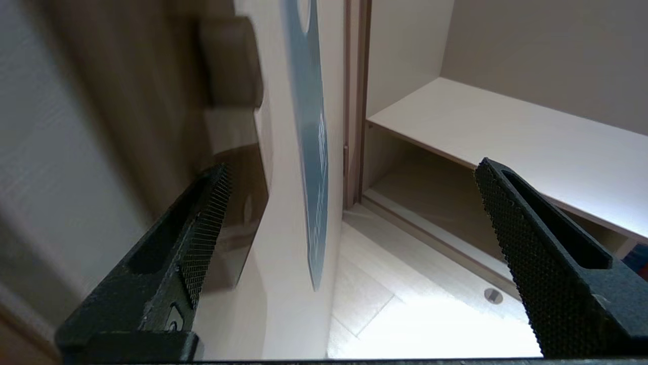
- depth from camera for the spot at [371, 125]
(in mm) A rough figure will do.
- approx. 1113mm
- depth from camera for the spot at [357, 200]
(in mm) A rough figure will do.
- approx. 1359mm
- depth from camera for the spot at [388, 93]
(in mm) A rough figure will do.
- approx. 1125mm
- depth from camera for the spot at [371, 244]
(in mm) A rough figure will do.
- approx. 1237mm
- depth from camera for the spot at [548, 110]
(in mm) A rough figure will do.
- approx. 1120mm
